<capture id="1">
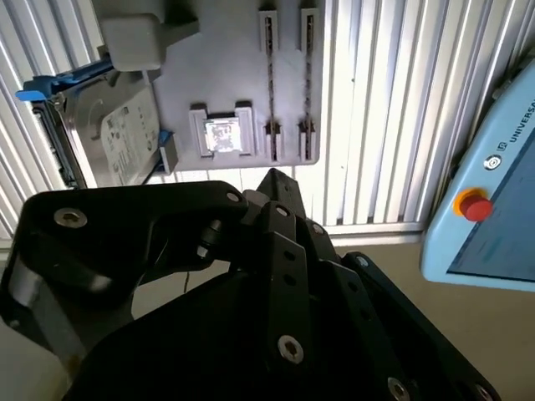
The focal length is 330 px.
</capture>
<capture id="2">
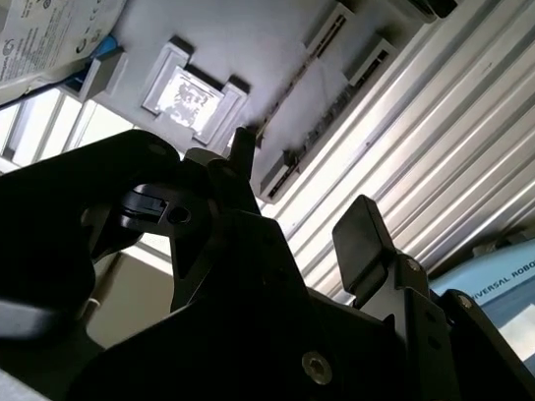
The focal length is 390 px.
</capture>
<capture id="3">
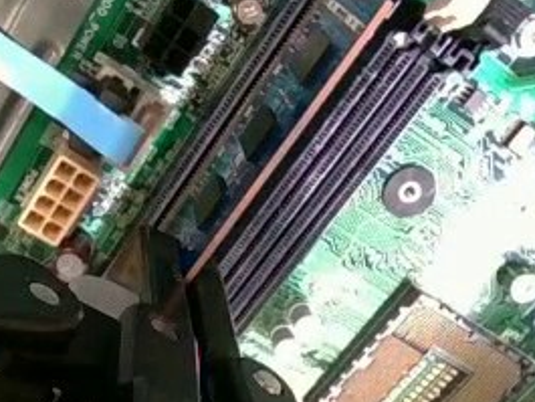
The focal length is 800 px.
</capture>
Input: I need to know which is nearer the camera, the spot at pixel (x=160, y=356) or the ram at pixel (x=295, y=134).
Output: spot at pixel (x=160, y=356)
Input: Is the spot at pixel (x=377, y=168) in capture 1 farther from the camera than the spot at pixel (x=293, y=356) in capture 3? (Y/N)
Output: Y
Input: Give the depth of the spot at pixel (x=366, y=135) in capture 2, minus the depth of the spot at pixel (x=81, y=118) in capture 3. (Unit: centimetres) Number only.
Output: 15.4
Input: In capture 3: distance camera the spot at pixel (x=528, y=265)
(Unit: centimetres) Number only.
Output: 20.2
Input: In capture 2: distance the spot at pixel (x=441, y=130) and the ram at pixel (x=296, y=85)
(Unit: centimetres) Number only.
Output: 12.1
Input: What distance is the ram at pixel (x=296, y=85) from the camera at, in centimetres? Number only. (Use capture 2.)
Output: 28.0
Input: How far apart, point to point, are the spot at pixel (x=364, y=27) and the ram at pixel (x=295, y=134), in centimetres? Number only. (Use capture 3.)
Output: 2.4
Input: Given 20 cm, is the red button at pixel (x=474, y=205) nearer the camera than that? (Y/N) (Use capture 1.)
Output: N
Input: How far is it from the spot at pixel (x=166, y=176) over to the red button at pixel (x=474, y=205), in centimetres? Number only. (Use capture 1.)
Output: 34.1
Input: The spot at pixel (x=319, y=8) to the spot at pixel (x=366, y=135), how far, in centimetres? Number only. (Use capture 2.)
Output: 10.1
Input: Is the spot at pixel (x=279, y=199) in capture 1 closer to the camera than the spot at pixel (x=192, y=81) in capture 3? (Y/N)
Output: Y
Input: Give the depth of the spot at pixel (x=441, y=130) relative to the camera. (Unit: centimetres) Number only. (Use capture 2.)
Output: 29.9
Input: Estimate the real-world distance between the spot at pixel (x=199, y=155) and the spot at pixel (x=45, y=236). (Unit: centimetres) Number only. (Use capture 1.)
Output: 30.2
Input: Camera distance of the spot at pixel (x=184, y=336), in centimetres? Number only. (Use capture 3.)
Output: 12.6
